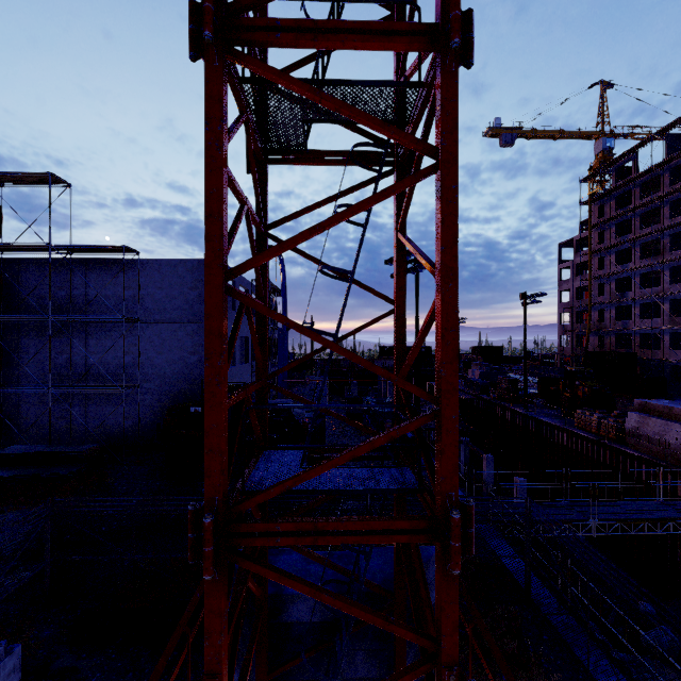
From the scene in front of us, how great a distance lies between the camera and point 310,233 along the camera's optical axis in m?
3.39

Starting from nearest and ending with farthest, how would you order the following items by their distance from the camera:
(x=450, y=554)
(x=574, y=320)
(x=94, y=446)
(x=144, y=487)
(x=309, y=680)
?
(x=450, y=554), (x=309, y=680), (x=144, y=487), (x=94, y=446), (x=574, y=320)

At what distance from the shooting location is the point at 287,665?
5.70 m

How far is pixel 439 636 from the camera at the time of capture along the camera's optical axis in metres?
3.43

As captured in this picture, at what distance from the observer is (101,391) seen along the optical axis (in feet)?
68.8

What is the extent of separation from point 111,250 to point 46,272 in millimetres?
4715

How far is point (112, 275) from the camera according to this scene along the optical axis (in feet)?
68.9

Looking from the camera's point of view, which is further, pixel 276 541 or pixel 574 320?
pixel 574 320

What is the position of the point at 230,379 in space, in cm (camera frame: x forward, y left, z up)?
(2348, 760, -268)

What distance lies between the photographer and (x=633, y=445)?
20828 mm

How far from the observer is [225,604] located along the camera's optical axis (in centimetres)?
339

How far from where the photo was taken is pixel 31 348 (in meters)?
20.8

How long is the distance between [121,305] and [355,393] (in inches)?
1316

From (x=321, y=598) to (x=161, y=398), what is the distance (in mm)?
20824

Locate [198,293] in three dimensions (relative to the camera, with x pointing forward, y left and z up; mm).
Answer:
(21172, 8833, 2944)

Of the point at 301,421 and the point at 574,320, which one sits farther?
the point at 574,320

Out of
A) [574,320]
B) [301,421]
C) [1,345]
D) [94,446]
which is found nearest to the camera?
[94,446]

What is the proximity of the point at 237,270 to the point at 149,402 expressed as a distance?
69.6ft

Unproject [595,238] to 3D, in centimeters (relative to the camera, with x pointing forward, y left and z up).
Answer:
(5353, -4006, 1598)

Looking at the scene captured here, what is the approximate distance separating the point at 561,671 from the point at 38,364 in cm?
2738

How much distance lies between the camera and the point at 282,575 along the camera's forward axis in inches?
133

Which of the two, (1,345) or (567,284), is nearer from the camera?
(1,345)

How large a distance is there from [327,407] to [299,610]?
429 cm
